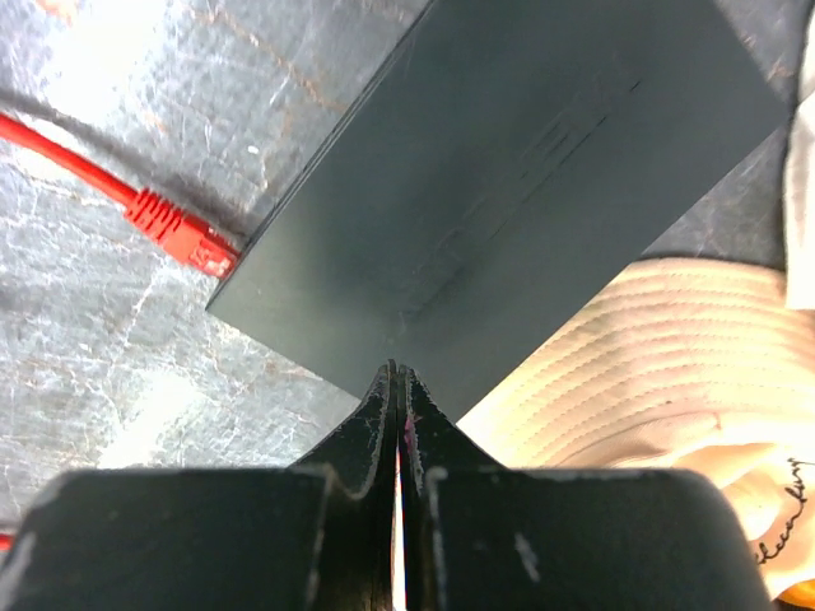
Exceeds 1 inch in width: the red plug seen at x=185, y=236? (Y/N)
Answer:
N.
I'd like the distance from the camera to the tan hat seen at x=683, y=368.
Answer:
6.7 inches.
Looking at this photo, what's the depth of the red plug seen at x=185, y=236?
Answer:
5.9 inches.
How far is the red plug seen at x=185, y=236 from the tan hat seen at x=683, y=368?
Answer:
6.7 inches.
